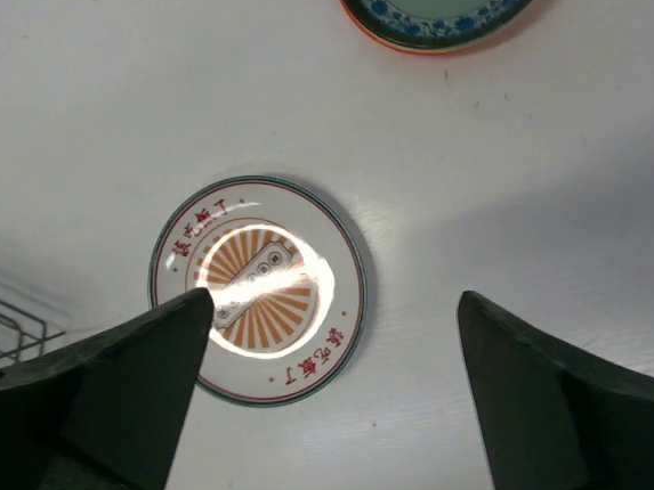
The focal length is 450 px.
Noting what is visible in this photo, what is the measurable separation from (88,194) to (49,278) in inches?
3.62

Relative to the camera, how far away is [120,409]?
96 millimetres

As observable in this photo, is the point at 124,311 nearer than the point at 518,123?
No

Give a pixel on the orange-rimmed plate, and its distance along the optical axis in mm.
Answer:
(437, 2), 294 mm

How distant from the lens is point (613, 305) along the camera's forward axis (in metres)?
0.287

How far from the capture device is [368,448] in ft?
1.139

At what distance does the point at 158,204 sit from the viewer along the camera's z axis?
15.22 inches

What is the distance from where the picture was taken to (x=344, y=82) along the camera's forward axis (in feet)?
1.085

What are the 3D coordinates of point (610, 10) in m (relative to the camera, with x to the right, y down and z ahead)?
(0.182, -0.151, 0.275)

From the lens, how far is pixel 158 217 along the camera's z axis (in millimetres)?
388

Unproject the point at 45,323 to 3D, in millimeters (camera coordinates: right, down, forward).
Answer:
(-266, 74, 433)

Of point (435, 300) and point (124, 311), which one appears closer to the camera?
point (435, 300)

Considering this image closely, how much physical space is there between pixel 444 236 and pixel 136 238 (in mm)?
261

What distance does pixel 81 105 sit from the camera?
15.86 inches

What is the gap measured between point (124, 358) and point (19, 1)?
46.3cm

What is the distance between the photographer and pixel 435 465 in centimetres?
33.2

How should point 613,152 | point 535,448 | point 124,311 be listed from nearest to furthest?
point 535,448
point 613,152
point 124,311

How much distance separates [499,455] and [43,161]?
452 millimetres

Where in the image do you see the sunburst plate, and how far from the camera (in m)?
(260, 287), 0.361 m
